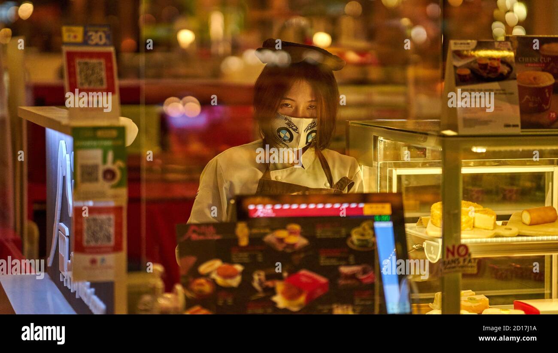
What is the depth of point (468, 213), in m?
3.426
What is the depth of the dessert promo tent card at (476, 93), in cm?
319.5
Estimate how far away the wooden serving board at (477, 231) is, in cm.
336.8
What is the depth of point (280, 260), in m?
3.129
